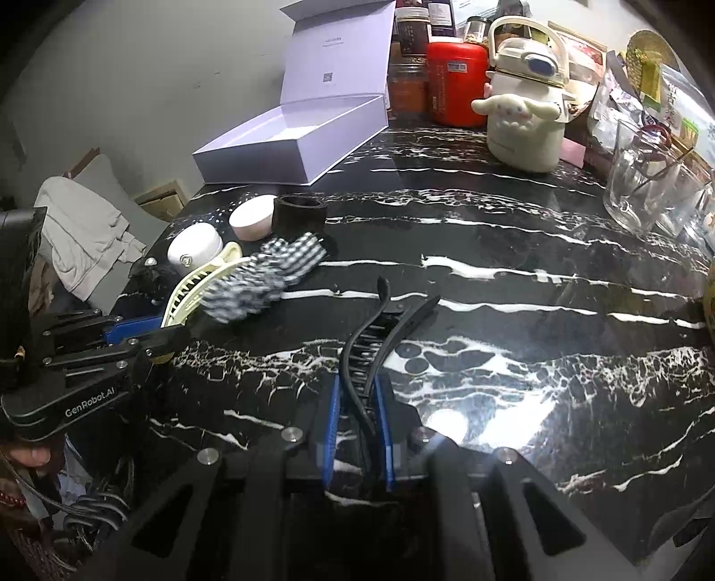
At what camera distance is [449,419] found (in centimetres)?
12.2

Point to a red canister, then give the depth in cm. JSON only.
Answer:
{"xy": [455, 82], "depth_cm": 29.2}

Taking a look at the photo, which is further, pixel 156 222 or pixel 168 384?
pixel 156 222

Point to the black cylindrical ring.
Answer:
(298, 212)

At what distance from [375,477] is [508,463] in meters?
0.069

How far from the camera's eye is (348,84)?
0.350 meters

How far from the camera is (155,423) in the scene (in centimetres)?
13.9

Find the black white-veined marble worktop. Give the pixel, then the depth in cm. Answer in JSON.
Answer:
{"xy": [513, 277], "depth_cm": 16.6}

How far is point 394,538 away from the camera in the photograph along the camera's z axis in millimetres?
91

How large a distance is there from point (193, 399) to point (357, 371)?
0.108m

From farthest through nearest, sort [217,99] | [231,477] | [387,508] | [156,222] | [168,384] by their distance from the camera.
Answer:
[156,222]
[217,99]
[168,384]
[387,508]
[231,477]

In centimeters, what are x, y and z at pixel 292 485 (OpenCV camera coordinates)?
(-1.7, 4.8, 6.3)

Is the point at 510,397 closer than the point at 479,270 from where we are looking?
Yes

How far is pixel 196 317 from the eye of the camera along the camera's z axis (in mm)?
189

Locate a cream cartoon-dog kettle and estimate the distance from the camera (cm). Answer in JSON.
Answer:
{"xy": [520, 120], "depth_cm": 18.7}

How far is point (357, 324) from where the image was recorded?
6.46 inches

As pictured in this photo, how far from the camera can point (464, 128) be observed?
1.163 ft

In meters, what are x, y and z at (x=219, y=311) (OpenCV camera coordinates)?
(-0.084, 0.001, 0.156)

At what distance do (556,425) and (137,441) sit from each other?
0.262 m

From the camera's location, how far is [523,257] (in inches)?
6.90

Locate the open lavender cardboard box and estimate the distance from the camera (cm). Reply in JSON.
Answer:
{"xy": [286, 148], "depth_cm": 24.9}

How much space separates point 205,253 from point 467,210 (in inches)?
8.81
